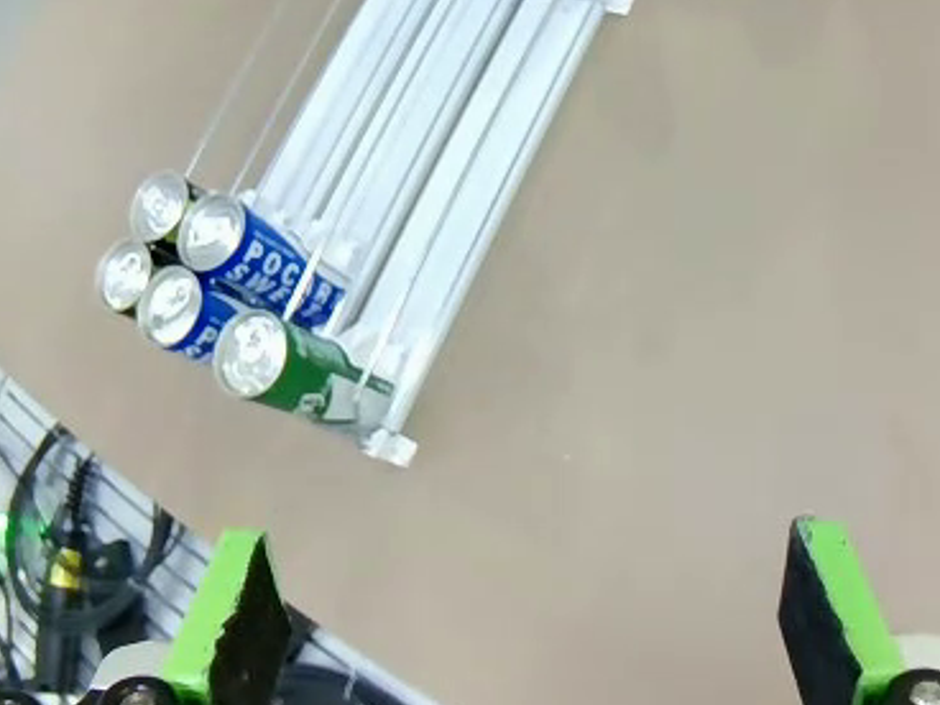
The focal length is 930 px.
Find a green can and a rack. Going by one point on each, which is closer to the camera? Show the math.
Green can: at (272, 363), depth ≈ 50.2 cm
Rack: at (402, 159), depth ≈ 68.8 cm
Depths: 50.2 < 68.8
Closer: green can
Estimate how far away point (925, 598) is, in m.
0.477
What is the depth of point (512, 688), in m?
0.537
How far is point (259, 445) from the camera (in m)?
0.656
